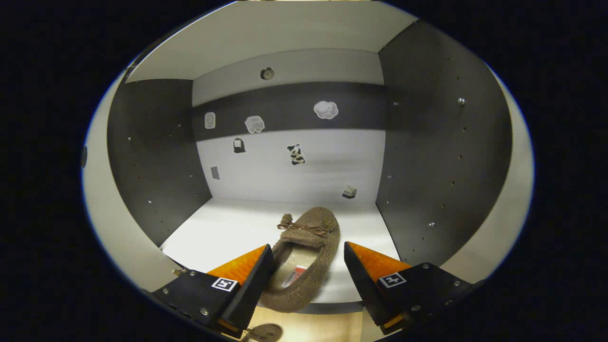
What is the direct line distance between point (278, 193) and point (242, 146) (centimetres)? Answer: 17.0
Tell me: point (268, 94) or point (242, 146), which is nearer the camera? Answer: point (268, 94)
whats closer to the camera point (278, 193) or point (320, 111) Answer: point (320, 111)
Find the depth of point (189, 248). Measure in centimetres. Answer: 22.8
Give the depth of point (299, 89) relative to the camera. Measure in centimetres. Answer: 26.6
Camera distance of point (359, 79) (centimetres)? Answer: 23.5
If you stretched a string from point (189, 248) straight to point (320, 111), how long would it be (centimetres)? Answer: 44.9
